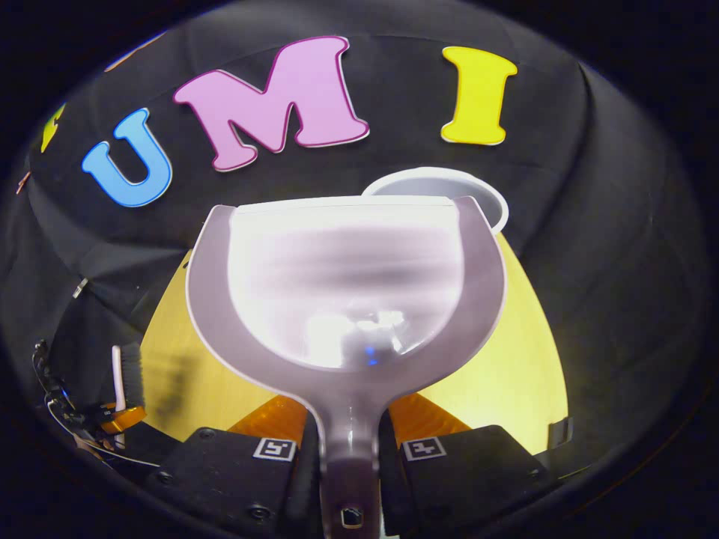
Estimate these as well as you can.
Of the surface at 473,171 and the dustpan seen at 347,292, the shallower in depth is the dustpan seen at 347,292.
The camera is separated from the surface at 529,183 by 456 millimetres.
Out of the surface at 457,256 and the surface at 523,208, closest to the camera is the surface at 457,256.
When the surface at 249,150 and the surface at 350,227 are compared by camera distance, the farther is the surface at 249,150.
In the real scene, the surface at 473,171 and the dustpan seen at 347,292 are separated by 489 millimetres, point to point.
In this image, the depth of the surface at 472,282 is roughly 146 millimetres.
